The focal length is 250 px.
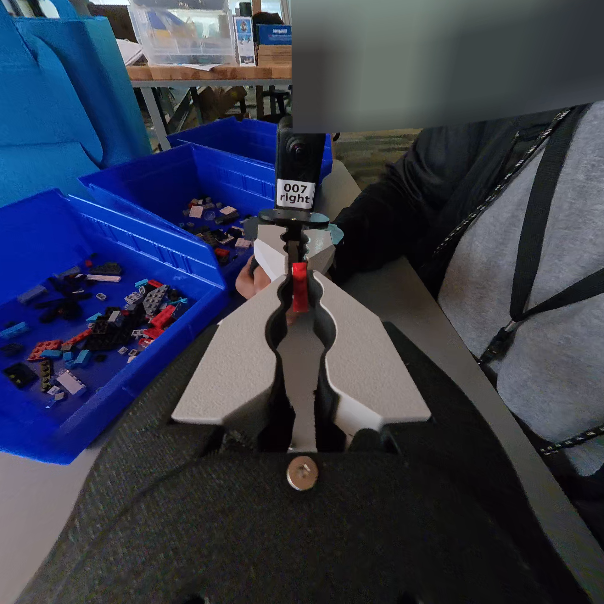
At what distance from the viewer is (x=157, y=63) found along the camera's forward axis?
3.838ft

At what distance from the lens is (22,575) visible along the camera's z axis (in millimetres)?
177

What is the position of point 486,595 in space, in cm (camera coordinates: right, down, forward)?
(2.7, 4.3, 3.7)

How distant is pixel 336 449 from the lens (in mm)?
234

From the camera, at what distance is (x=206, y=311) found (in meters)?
0.287

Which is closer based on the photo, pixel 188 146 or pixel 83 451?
pixel 83 451

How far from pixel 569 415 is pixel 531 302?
0.324ft

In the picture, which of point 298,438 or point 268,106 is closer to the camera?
point 298,438

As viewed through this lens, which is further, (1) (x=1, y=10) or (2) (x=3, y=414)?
(1) (x=1, y=10)

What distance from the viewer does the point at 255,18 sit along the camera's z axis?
51.89 inches

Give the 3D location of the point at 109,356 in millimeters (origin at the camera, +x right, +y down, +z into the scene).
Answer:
(-222, 63, 292)

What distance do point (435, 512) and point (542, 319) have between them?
0.881 ft

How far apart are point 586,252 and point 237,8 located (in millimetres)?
1967

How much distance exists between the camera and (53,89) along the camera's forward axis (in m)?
0.337

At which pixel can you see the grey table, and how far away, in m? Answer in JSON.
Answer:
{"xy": [392, 300], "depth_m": 0.364}

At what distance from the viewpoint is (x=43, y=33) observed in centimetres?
31.1

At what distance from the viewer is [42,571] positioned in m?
0.042
